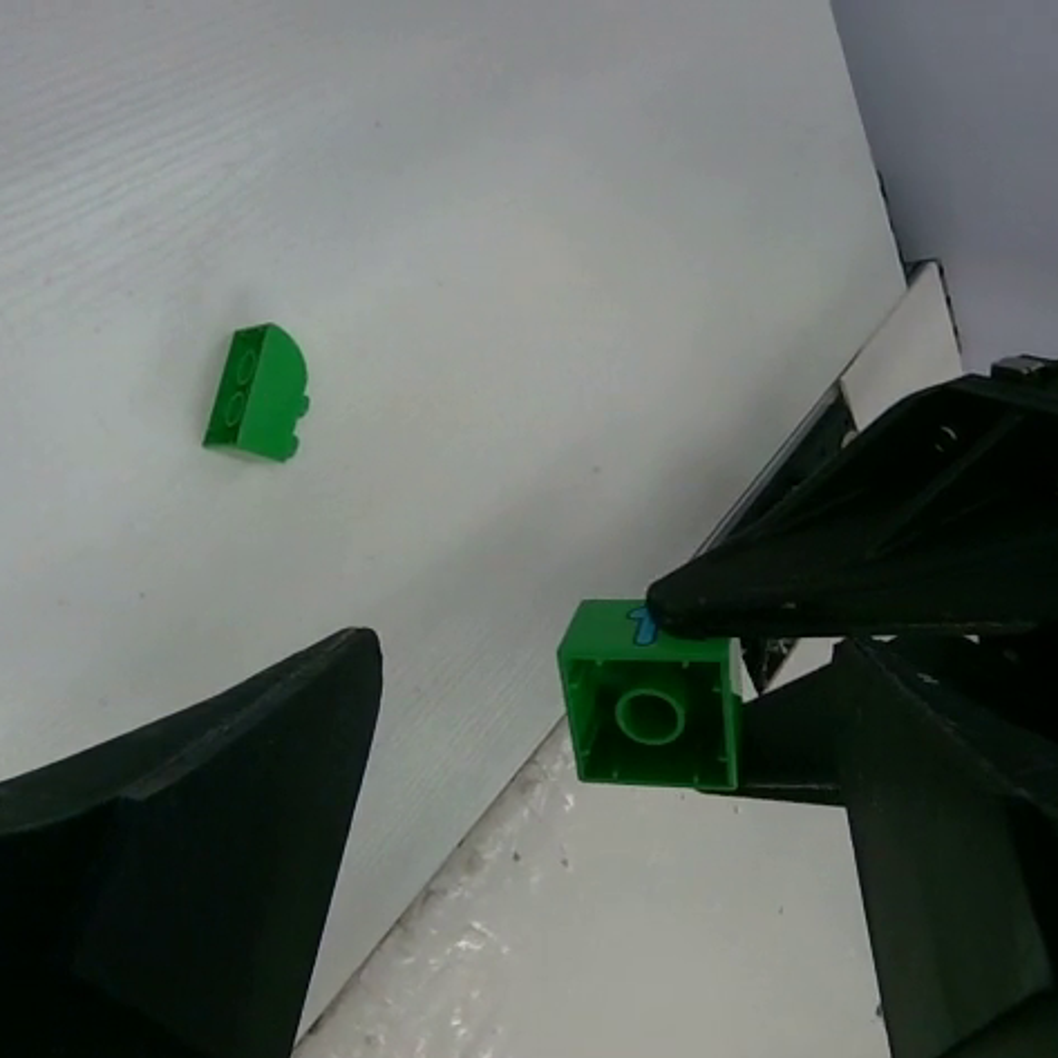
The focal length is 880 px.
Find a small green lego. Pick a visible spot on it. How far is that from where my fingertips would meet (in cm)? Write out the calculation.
Where the fingertips would meet: pixel (598, 650), depth ≈ 14.9 cm
Small green lego: pixel (260, 403), depth ≈ 31.0 cm
Ahead = object depth − fingertip depth = 31.0 − 14.9 = 16.1 cm
Right of the fingertips ≈ -12.6 cm
Down from the fingertips ≈ -6.9 cm
Distance = √(ahead² + right² + down²) = √(16.1² + (-12.6)² + (-6.9)²) = 21.6 cm
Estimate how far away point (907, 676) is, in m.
0.118
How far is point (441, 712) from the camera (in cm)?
41.3
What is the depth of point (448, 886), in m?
0.425
